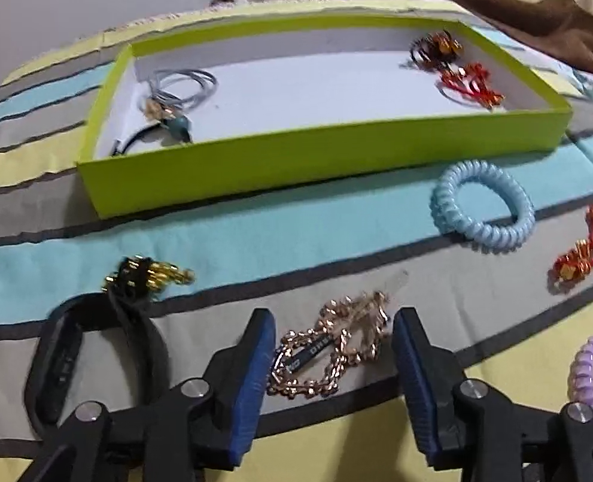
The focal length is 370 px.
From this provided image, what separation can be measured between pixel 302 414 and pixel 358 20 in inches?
10.83

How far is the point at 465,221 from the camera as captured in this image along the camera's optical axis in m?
0.15

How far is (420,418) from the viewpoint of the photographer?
7.4cm

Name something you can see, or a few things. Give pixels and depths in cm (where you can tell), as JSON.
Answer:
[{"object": "rose-gold chain bracelet", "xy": [331, 350]}, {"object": "silver cord necklace", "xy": [182, 87]}, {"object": "light-blue spiral hair tie", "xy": [483, 201]}, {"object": "red knotted charm", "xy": [582, 251], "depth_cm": 13.7}, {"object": "lime-green tray", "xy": [314, 147], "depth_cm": 15.6}, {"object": "black wristband", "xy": [62, 355], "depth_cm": 11.3}]

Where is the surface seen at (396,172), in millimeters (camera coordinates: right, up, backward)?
(50, 34, -179)

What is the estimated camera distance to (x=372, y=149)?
6.44 inches

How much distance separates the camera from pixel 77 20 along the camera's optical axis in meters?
0.87

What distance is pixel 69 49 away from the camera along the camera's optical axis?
1.041 ft

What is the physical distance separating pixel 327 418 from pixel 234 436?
49mm

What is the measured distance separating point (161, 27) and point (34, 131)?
0.608ft

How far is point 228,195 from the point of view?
0.17m

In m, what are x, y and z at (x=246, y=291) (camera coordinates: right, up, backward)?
(-0.020, -0.019, -0.141)

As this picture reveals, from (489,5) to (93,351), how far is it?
0.75 meters

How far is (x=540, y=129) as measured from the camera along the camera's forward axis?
0.18 m

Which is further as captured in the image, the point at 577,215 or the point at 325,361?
the point at 577,215

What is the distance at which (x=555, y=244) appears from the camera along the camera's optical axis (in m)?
0.15

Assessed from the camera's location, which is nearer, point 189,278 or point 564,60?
point 189,278

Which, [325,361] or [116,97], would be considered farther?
[116,97]
